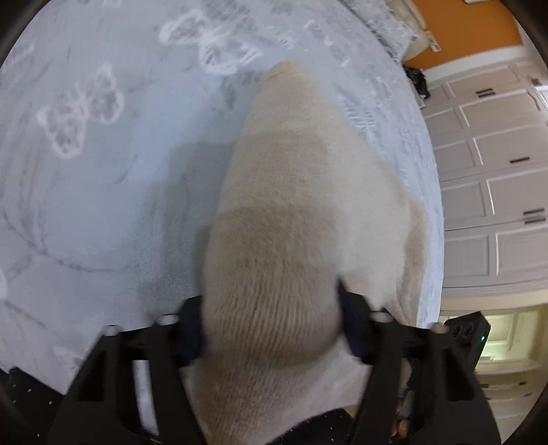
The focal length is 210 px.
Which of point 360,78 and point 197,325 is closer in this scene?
point 197,325

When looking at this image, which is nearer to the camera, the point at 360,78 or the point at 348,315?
the point at 348,315

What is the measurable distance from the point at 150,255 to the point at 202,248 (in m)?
0.033

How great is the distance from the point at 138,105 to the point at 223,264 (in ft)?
0.395

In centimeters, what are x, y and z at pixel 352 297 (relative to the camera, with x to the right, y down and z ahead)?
(3.8, 3.5, 9.1)

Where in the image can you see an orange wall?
(462, 30)

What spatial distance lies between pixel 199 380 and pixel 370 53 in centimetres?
91.2

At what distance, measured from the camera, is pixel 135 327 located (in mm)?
93

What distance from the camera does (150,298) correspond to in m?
0.101

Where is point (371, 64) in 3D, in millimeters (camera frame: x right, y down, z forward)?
(303, -489, 463)

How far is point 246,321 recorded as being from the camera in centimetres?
7.4

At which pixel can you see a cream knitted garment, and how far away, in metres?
(291,205), 0.091 metres

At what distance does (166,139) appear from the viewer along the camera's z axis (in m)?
0.117

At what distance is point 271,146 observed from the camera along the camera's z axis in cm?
10.0

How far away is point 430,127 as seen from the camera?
4.729ft

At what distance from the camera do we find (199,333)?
7.4 centimetres

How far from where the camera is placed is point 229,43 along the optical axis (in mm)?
164

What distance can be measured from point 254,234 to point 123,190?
84 mm

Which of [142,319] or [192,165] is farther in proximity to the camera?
[192,165]
